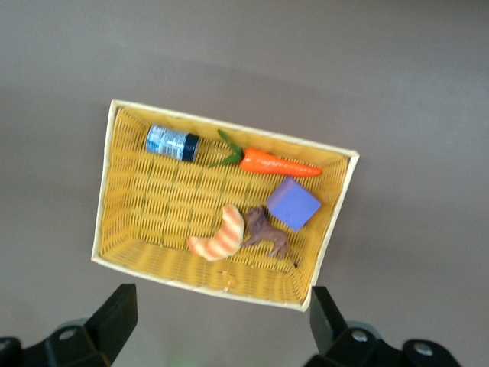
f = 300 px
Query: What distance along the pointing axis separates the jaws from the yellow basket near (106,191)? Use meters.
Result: 0.32
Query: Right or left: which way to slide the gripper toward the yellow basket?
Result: left
